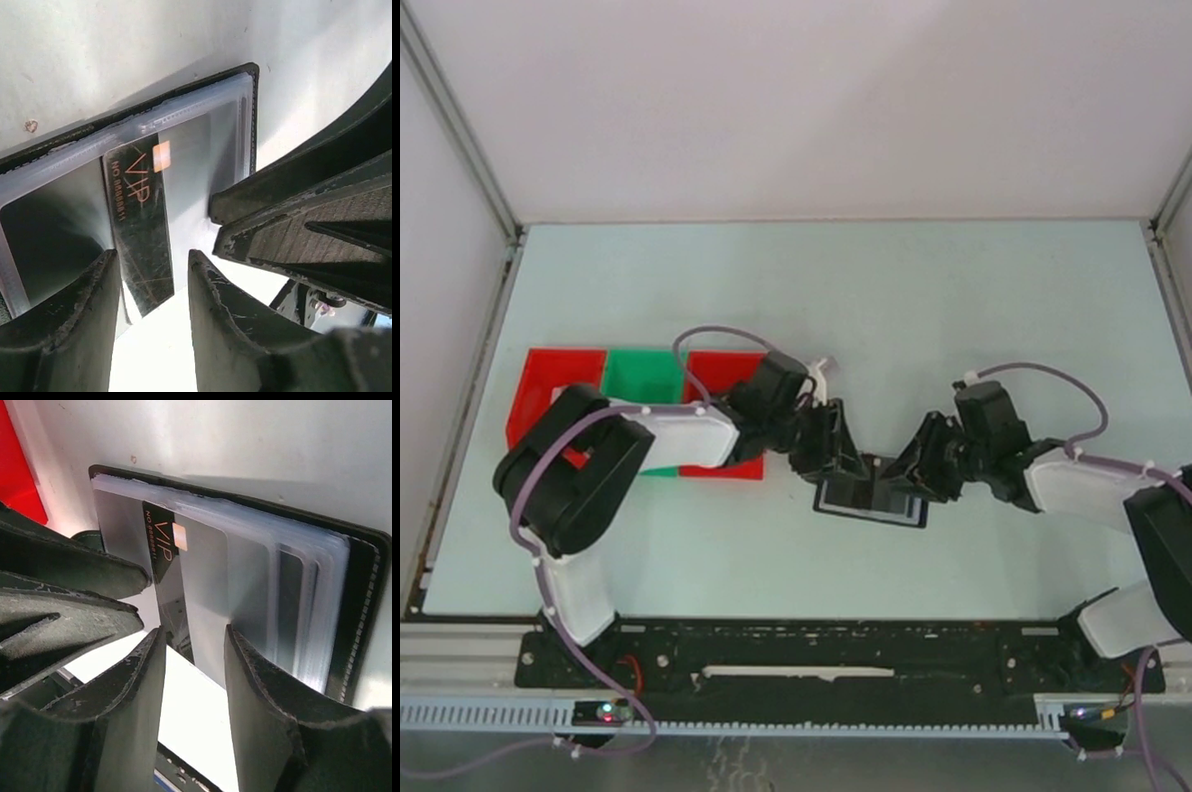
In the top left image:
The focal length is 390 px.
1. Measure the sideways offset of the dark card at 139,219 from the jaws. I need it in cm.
left by 0.5
